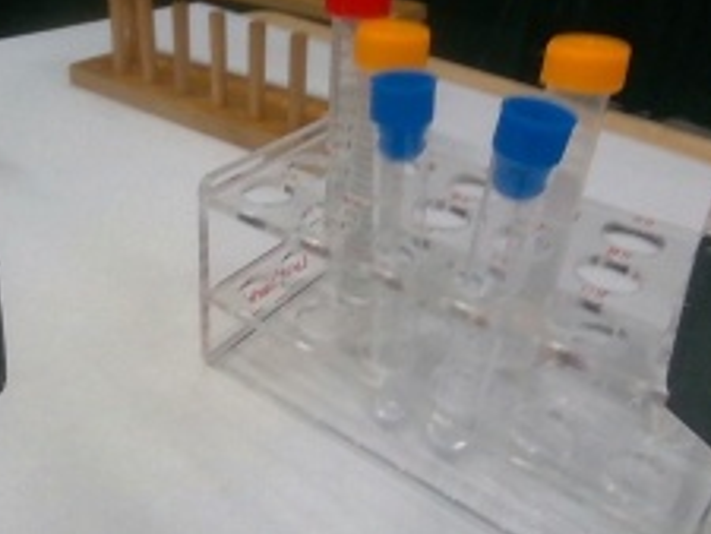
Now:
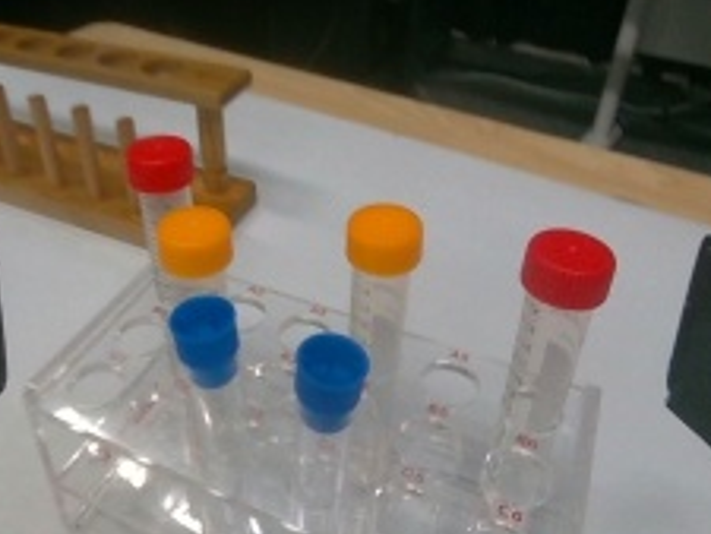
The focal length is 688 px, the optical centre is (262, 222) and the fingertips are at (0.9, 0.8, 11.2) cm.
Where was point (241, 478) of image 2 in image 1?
[414, 264]
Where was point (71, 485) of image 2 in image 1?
[223, 299]
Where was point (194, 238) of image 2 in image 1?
[394, 33]
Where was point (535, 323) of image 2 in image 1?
out of view
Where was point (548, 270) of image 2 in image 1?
out of view
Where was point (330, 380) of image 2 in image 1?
[538, 118]
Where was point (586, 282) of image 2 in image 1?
out of view
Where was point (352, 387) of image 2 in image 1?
[560, 130]
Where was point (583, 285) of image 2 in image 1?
out of view
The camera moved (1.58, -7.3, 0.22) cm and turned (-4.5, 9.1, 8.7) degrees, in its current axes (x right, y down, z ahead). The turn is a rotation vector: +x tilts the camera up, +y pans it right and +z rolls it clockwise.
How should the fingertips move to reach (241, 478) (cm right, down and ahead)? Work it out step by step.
Same point in image 1: (414, 264)
Lens distortion: small
Corrected for the turn = (414, 264) rotated by (4.5, -9.1, -8.7) degrees = (303, 195)
Disparity in y = 195 - 478 = -283 px
Pixels from centre = 195 - 222 = -27 px
Depth = (focal length × move down - pixels from centre × move ahead) / disparity = (688 × (-7.3) - (-27) × 0.22) / (-283) = (-5022.4 - (-5.94)) / (-283) = -5016.46 / (-283) = 17.7 cm
Right of the camera = (x - centre x) × depth / focal length = (241 - 262) × 17.7 / 688 = -0.5 cm
Down from the camera = (y - centre y) × depth / focal length = (478 - 222) × 17.7 / 688 = 6.6 cm
Offset = (right, down, depth) - fingertips = (-0.5, 6.6, 17.7) - (0.9, 0.8, 11.2) = (-1.4, 5.8, 6.5) cm
Is that point where the fingertips would close? no
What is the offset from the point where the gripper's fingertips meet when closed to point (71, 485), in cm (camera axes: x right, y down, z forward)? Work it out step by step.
Same point in image 1: (223, 299)
Lens distortion: small
Corrected for the turn = (223, 299) rotated by (4.5, -9.1, -8.7) degrees = (121, 259)
Disparity in y = 259 - 485 = -226 px
Pixels from centre = 259 - 222 = 37 px
Depth = (focal length × move down - pixels from centre × move ahead) / disparity = (688 × (-7.3) - 37 × 0.22) / (-226) = (-5022.4 - 8.14) / (-226) = -5030.54 / (-226) = 22.3 cm
Right of the camera = (x - centre x) × depth / focal length = (71 - 262) × 22.3 / 688 = -6.2 cm
Down from the camera = (y - centre y) × depth / focal length = (485 - 222) × 22.3 / 688 = 8.5 cm
Offset = (right, down, depth) - fingertips = (-6.2, 8.5, 22.3) - (0.9, 0.8, 11.2) = (-7.1, 7.7, 11.1) cm
Is that point where the fingertips would close? no
